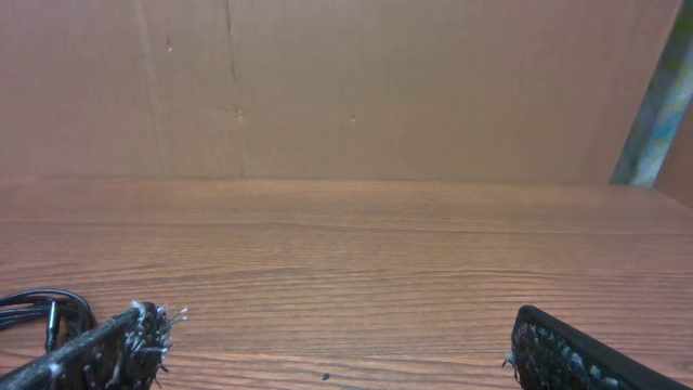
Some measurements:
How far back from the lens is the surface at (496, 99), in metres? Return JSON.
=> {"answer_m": 0.580}
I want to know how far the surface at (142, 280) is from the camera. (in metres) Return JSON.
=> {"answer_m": 0.388}
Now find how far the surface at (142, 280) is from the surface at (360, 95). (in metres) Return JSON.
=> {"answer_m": 0.408}
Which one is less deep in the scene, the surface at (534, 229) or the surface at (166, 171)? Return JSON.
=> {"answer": "surface at (534, 229)"}
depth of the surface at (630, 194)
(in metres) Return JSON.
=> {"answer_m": 0.605}
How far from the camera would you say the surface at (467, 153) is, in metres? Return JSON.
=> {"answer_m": 0.621}
